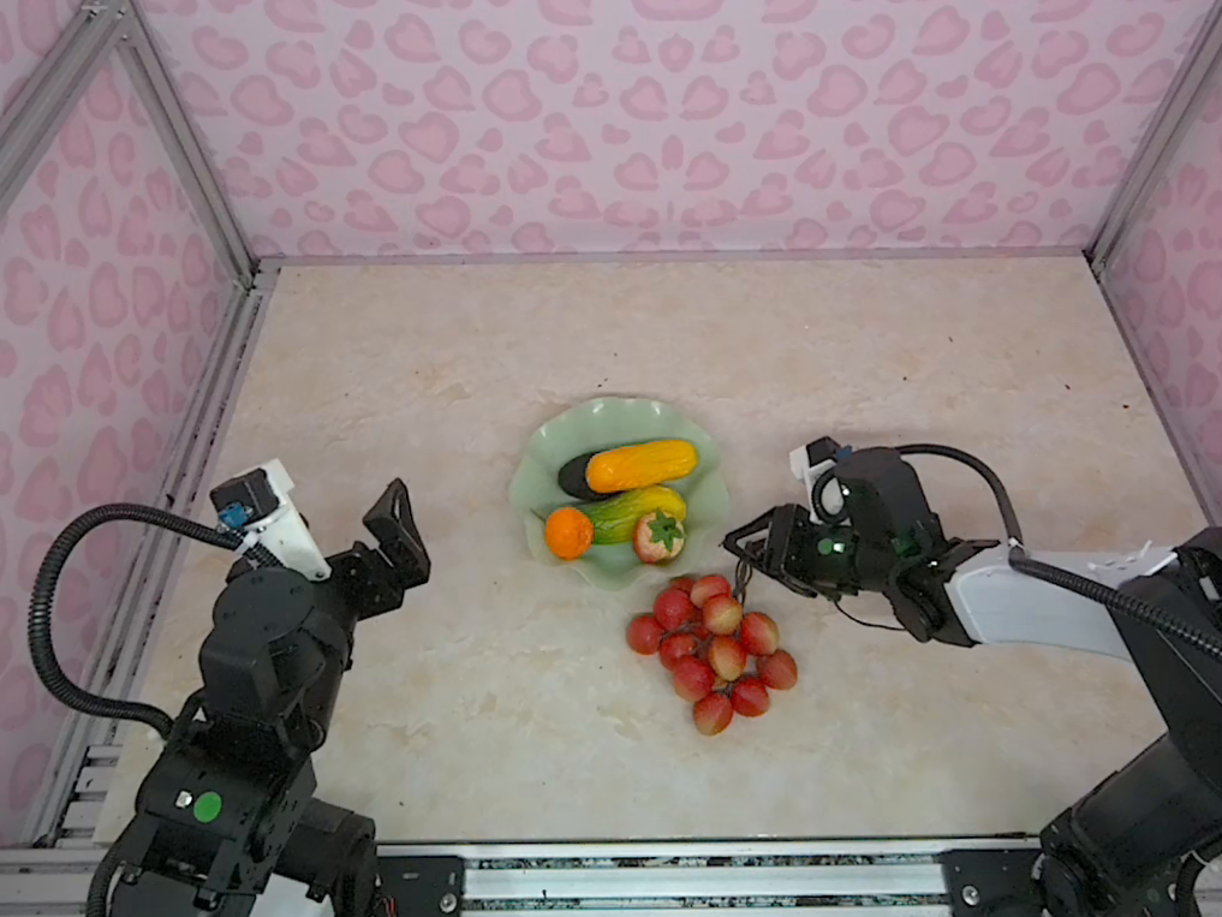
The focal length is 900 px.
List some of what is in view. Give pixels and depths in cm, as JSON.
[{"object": "left diagonal aluminium frame bar", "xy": [96, 24], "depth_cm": 90.4}]
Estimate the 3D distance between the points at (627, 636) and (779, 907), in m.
0.259
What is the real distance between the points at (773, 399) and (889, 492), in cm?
35.7
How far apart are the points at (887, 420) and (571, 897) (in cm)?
60.3
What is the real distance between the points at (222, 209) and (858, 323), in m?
0.844
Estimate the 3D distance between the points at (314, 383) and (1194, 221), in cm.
109.2
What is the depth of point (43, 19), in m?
0.872
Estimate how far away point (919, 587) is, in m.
0.704
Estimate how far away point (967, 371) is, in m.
1.114
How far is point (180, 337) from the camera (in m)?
1.136
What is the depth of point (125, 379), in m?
1.010
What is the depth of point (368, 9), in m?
0.989
